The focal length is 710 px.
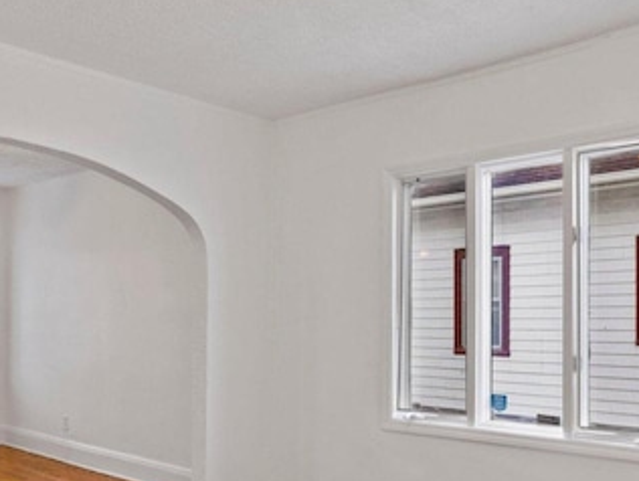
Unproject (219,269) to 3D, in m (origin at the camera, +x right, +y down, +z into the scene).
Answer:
(-0.63, 0.20, 4.58)

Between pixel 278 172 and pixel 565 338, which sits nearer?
pixel 565 338

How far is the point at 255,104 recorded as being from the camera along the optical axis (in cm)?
458

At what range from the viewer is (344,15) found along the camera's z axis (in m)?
3.20

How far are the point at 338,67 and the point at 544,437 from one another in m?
2.19

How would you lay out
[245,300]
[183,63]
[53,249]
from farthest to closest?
[53,249] → [245,300] → [183,63]

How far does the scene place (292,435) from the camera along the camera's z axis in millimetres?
4628

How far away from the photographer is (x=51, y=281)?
693cm

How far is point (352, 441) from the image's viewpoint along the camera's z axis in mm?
4268

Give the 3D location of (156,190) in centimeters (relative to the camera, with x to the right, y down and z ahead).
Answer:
(-94, -28, 429)

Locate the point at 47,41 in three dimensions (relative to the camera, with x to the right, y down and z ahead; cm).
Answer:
(-129, -94, 360)

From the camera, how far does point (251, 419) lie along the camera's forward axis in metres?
4.66

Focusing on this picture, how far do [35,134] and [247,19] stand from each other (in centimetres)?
129

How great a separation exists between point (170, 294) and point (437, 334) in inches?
94.5

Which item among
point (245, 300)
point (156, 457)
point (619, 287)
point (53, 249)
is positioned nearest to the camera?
point (619, 287)

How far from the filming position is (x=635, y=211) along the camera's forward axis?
3274 millimetres

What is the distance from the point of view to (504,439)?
3.54m

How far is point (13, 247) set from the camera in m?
7.57

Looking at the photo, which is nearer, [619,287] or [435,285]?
[619,287]

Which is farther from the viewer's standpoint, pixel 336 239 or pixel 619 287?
pixel 336 239

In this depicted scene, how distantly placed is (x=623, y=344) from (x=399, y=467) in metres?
1.49

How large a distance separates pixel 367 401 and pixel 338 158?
1.52 metres

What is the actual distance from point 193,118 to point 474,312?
2.09 metres
